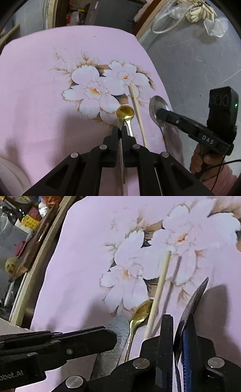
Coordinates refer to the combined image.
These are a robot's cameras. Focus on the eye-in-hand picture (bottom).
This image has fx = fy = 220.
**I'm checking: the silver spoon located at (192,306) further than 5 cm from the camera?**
Yes

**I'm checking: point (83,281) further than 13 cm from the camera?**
Yes

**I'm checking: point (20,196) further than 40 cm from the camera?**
Yes

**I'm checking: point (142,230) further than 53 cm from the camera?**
No

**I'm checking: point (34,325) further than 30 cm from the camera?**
Yes

